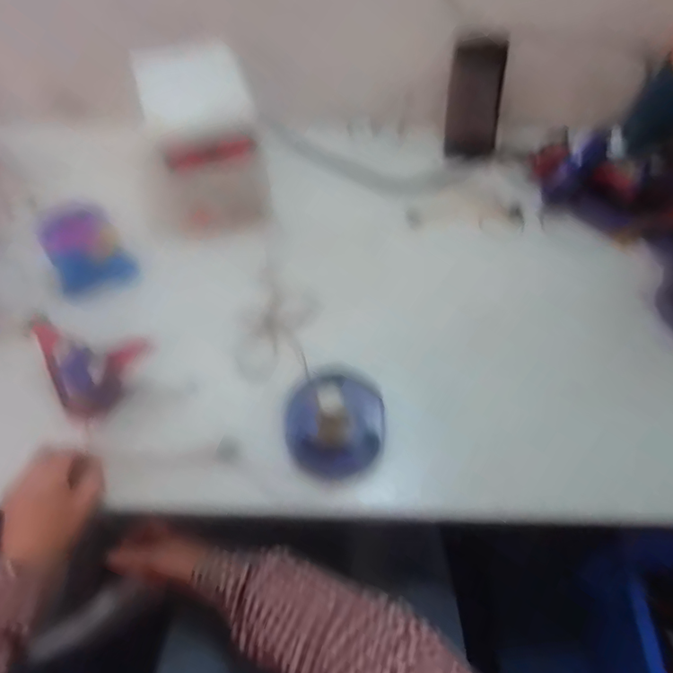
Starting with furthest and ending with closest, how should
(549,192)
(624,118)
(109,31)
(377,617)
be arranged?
(624,118) > (549,192) > (109,31) > (377,617)

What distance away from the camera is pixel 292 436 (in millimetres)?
547

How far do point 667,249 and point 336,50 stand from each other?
1.641 ft

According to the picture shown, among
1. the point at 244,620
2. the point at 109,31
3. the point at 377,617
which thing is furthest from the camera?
the point at 109,31

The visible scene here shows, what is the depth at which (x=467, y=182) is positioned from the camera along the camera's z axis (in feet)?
2.24

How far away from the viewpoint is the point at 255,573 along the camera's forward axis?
20.12 inches

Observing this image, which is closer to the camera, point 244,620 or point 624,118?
point 244,620

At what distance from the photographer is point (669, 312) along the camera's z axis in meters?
0.62

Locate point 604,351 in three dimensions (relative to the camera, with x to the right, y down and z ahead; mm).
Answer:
(342, 19, 657)

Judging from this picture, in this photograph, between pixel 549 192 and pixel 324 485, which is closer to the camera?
pixel 324 485

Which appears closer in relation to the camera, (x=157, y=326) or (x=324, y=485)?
(x=324, y=485)

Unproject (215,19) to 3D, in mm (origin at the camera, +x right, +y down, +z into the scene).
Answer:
(-152, -398, 642)

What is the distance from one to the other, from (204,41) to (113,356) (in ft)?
1.37

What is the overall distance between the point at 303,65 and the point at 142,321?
405mm

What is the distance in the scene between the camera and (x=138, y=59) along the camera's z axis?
63.4 cm

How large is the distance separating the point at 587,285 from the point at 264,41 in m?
0.54

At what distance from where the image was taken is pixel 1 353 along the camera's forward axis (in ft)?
2.06

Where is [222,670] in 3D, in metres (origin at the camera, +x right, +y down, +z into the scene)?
(-0.122, 0.359, 0.553)

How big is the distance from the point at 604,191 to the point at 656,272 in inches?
5.24

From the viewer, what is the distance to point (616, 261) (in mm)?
683

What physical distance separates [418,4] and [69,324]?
0.60 metres

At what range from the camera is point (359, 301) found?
0.69 metres

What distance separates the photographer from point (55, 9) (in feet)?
1.90
